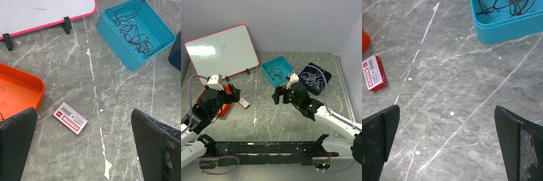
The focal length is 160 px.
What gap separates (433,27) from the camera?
34.2 centimetres

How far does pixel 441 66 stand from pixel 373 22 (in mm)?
214

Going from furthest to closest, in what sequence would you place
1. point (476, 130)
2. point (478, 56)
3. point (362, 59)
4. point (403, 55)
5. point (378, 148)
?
point (362, 59)
point (403, 55)
point (478, 56)
point (476, 130)
point (378, 148)

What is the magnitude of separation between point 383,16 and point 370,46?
0.252ft

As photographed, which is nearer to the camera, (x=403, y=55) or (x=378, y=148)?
(x=378, y=148)

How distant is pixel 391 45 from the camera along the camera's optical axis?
360 mm

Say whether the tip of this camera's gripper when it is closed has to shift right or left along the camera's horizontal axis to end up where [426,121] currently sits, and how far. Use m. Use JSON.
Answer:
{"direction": "left", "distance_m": 0.043}

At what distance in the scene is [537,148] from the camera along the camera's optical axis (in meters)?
0.073

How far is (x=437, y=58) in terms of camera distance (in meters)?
0.324

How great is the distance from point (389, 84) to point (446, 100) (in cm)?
13.0

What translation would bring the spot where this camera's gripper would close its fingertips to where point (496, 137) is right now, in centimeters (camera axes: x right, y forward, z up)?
(7.8, 11.8, -5.9)

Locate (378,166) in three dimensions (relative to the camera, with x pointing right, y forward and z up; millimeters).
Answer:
(-49, 107, -50)

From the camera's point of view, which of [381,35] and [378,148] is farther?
[381,35]

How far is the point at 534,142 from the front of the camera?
2.97 inches

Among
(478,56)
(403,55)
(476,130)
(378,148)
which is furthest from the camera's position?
(403,55)

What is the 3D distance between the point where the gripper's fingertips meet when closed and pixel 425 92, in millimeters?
174

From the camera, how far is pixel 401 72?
33.9 centimetres

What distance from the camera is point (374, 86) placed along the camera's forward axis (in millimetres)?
329

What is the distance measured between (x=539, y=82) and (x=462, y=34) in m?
0.167

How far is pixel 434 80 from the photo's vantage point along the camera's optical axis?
31.7 cm

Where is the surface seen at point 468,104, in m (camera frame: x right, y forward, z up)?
(0.028, 0.290, -0.025)

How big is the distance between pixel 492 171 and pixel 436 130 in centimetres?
11.5

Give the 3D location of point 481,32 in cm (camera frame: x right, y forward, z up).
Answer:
(4.9, 26.9, 9.6)

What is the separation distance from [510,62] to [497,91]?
5.6cm

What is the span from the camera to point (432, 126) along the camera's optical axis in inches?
11.78

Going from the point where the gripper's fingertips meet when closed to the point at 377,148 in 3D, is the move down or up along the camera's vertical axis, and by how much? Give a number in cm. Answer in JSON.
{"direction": "down", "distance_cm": 1.9}

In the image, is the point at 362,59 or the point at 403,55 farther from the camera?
the point at 362,59
